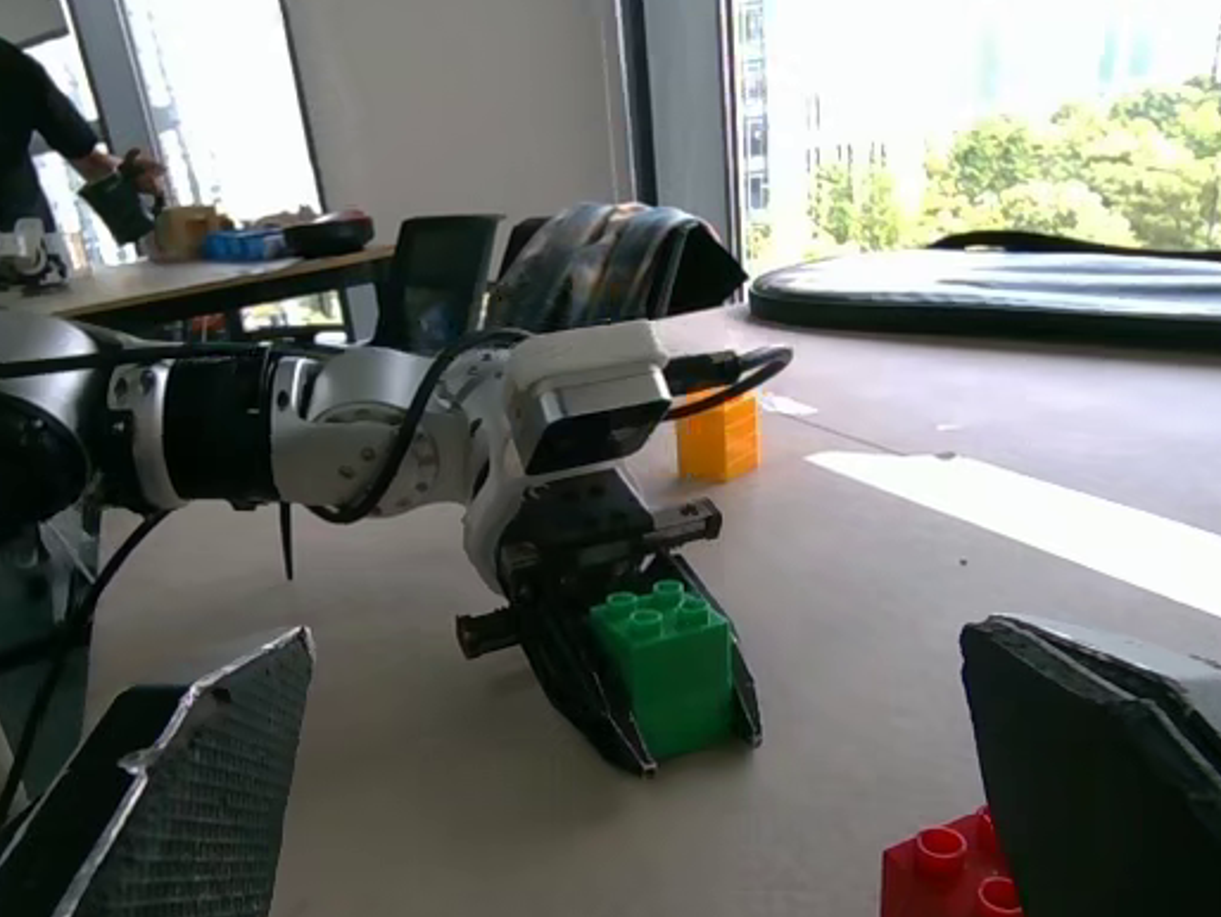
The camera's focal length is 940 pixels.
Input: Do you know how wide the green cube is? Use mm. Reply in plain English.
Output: The span of the green cube from edge to edge is 33 millimetres.
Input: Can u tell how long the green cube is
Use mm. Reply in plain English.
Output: Along its longest axis, the green cube measures 51 millimetres.
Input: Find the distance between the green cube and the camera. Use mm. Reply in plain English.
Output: The distance from the camera to the green cube is 277 millimetres.
